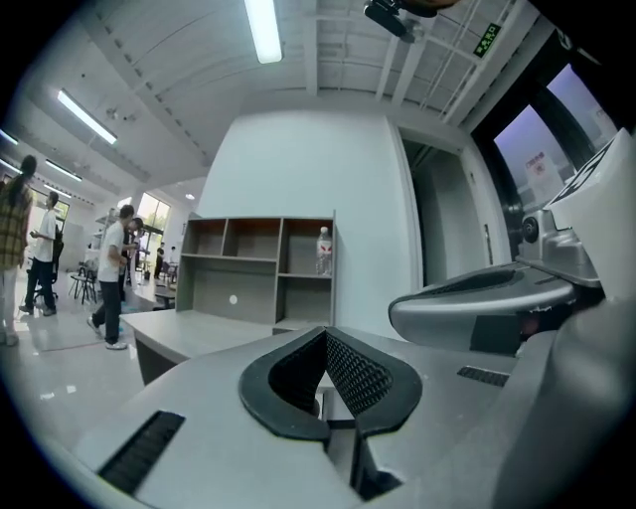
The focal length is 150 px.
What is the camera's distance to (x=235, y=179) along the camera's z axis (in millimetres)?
910

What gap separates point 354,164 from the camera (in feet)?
3.007

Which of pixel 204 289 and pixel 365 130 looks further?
pixel 365 130

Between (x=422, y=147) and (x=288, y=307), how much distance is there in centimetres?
246.7

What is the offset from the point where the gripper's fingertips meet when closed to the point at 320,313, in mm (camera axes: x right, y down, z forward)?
(-21, 265, 639)

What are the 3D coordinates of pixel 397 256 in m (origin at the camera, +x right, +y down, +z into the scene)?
(0.430, 0.026, 0.810)

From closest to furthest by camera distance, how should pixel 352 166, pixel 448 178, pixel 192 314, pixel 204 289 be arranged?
pixel 192 314, pixel 204 289, pixel 352 166, pixel 448 178

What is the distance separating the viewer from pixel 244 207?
870mm

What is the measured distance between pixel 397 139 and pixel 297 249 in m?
1.156

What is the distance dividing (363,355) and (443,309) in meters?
0.050

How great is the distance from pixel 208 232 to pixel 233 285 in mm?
393

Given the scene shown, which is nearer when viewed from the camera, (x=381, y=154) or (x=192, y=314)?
(x=192, y=314)

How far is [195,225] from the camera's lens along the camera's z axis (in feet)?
2.498

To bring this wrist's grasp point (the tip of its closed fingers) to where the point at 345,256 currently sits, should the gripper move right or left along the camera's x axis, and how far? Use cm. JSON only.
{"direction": "right", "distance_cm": 11.4}

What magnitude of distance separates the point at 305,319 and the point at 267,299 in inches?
9.04

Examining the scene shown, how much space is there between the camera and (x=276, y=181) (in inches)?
35.35

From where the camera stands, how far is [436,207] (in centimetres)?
169.4

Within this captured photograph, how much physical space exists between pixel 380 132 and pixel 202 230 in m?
1.496

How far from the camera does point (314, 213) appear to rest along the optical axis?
2.809 ft

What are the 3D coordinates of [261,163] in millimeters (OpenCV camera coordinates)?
(-430, -627, 928)

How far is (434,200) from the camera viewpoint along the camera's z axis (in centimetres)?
172.7

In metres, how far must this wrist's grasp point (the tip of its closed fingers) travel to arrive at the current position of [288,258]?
0.721

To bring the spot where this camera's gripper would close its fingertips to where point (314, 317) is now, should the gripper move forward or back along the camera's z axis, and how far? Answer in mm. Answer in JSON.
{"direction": "forward", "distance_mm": 635}

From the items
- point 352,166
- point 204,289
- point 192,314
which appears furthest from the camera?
point 352,166

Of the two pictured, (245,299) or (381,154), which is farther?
(381,154)

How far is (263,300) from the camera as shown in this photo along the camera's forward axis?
2.515 ft

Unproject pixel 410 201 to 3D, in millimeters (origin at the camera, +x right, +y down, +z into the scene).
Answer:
(563, -328, 858)
